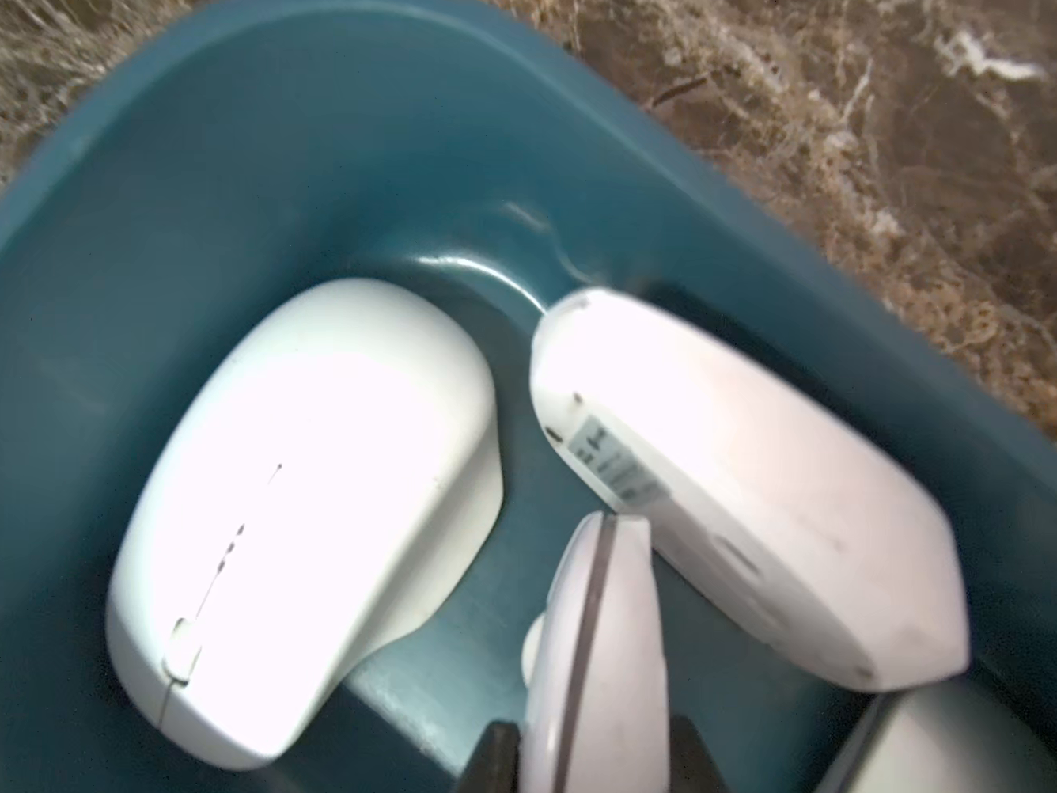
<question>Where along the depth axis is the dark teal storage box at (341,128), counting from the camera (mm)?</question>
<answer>It's 100 mm away.</answer>
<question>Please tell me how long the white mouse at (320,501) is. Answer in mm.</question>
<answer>105 mm or so.</answer>
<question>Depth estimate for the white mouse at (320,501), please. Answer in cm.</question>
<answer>Estimated at 10.7 cm.</answer>
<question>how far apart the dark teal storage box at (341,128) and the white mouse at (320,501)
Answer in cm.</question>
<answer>I get 6.7 cm.</answer>
